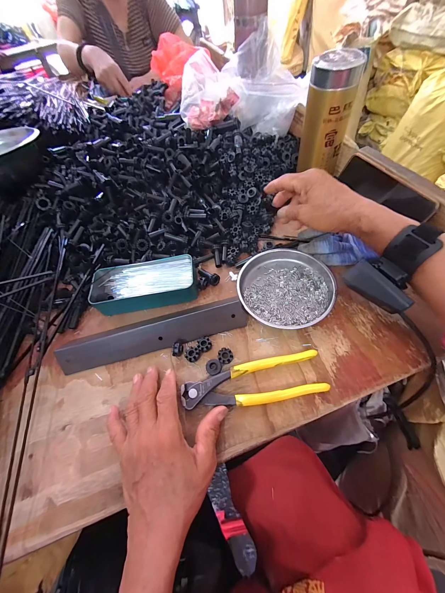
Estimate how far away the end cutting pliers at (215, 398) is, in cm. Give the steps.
Edges: (187, 410), (325, 382)
Real size across the line of sight ≈ 16.5 cm
Size in pixels = √((325 - 187)² + (410 - 382)²) = 141 px
Focal length ≈ 230 px
Depth = focal length × real size / size in pixels = 230 × 16.5 / 141 = 26.9 cm
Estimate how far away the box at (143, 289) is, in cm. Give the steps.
Edges: (88, 295), (196, 276)
Real size across the line of sight ≈ 16.8 cm
Size in pixels = √((196 - 88)² + (295 - 276)²) = 110 px
Depth = focal length × real size / size in pixels = 230 × 16.8 / 110 = 35.1 cm
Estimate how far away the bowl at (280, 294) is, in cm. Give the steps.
Edges: (236, 289), (336, 289)
Real size across the line of sight ≈ 14.4 cm
Size in pixels = 336 - 236 = 100 px
Depth = focal length × real size / size in pixels = 230 × 14.4 / 100 = 33.1 cm
